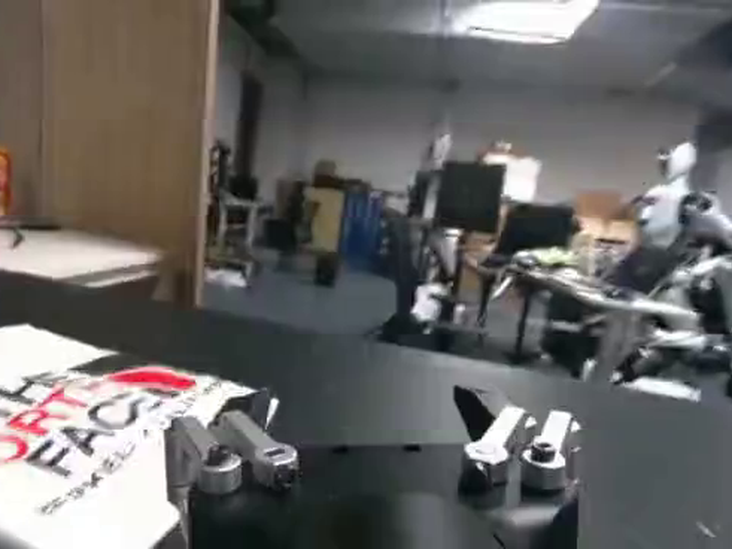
1. i need the depth for the spot at pixel (386, 393)
In centimeters, please.
52.6 centimeters
2. How far is the spot at pixel (167, 293) away from the spot at pixel (111, 337)? In centimeters, please.
84.7 centimeters
3. How far into the scene is the spot at pixel (111, 337), counting from the camera? In centimeters, please.
57.3 centimeters
4. How far back from the spot at pixel (145, 473) is the spot at pixel (289, 66) along the optical axis? In centimeters, please.
648.3 centimeters
